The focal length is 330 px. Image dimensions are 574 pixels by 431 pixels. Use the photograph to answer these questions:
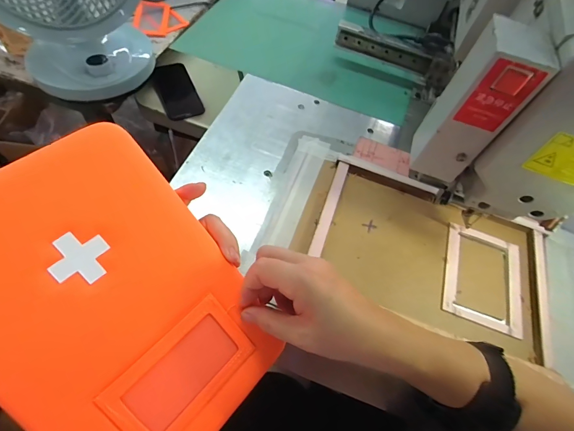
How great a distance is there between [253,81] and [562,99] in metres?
0.417

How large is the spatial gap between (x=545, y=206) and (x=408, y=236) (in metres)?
0.149

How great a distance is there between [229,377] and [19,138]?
958 mm

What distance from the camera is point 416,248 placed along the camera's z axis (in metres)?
0.411

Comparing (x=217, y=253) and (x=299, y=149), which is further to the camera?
(x=299, y=149)

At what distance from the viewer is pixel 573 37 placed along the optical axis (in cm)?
21.5

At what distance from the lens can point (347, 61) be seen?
57.3 centimetres

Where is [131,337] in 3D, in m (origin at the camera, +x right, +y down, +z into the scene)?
(-0.115, 0.090, 0.242)

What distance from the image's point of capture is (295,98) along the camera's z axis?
0.527m

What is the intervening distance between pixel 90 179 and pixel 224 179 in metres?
0.196

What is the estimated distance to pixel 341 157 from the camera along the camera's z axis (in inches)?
17.88

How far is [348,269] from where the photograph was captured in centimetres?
38.8

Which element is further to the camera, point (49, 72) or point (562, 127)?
point (49, 72)

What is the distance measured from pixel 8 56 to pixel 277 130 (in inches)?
19.57

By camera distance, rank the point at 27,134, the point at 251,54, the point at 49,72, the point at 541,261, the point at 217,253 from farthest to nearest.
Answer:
the point at 27,134, the point at 251,54, the point at 49,72, the point at 541,261, the point at 217,253

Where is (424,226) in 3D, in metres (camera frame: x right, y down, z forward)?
(0.181, 0.014, 0.428)

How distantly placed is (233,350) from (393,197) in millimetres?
288

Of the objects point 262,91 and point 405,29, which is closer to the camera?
point 262,91

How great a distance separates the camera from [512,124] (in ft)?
0.827

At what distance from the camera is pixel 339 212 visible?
41.9cm

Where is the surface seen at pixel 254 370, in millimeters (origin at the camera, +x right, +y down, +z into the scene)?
(-28, 135, 284)

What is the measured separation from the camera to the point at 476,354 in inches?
11.02

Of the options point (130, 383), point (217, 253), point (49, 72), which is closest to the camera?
point (130, 383)
